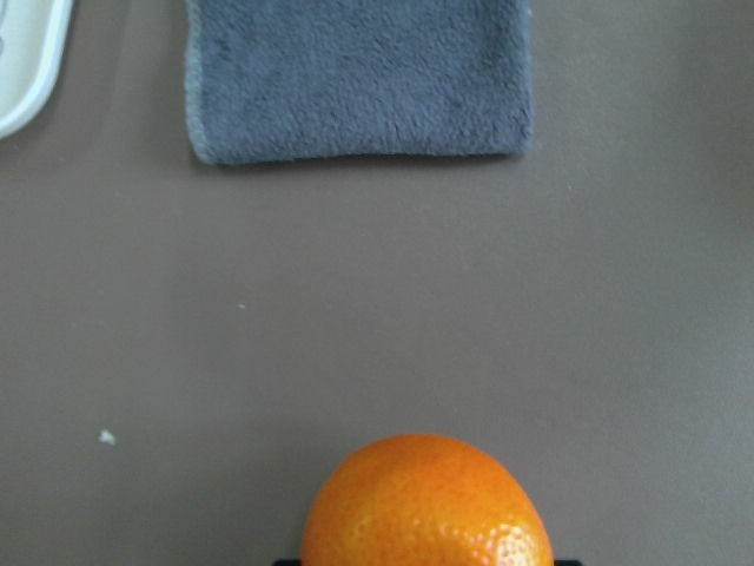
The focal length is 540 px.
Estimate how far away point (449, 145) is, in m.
0.199
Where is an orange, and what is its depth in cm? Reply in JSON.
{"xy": [415, 500], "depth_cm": 12.4}
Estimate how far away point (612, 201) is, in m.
0.203
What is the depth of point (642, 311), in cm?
19.9
